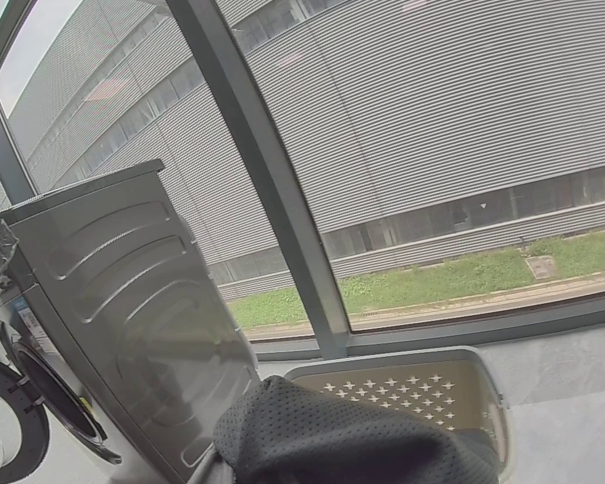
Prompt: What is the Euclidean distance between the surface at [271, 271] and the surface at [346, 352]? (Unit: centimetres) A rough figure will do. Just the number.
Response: 40

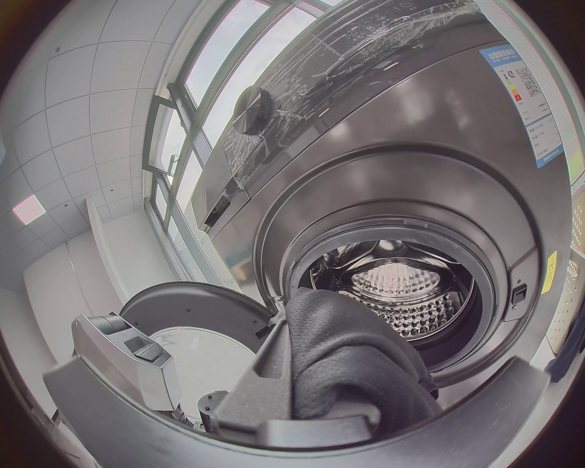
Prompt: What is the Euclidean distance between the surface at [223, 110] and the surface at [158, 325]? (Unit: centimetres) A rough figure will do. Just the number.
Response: 160

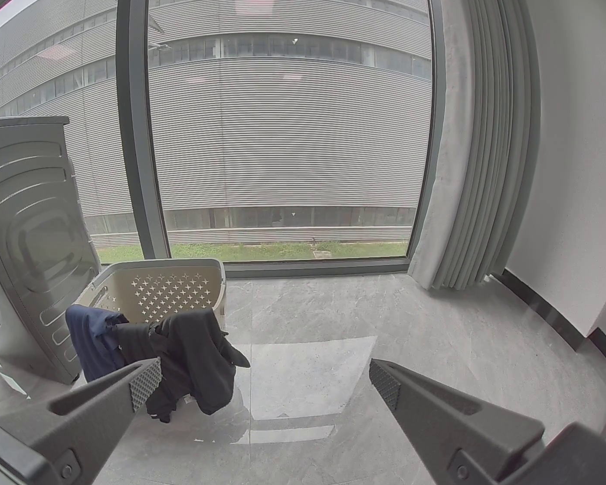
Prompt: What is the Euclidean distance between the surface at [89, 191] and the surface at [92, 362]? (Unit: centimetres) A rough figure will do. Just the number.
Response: 99

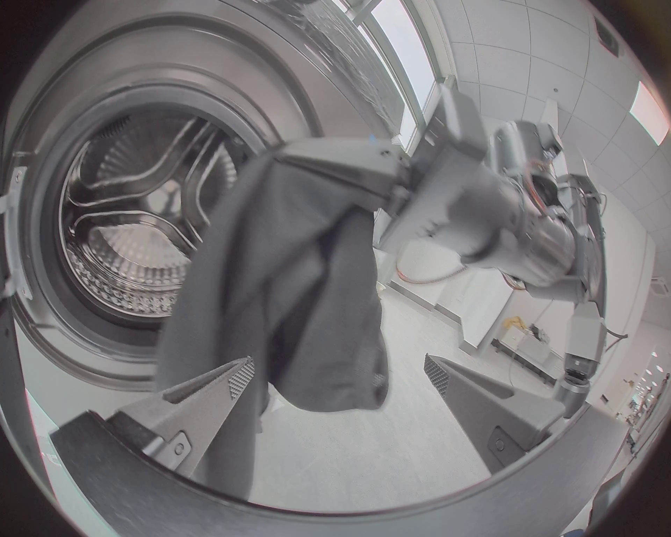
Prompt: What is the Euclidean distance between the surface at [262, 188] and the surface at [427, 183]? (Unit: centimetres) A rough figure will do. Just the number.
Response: 8

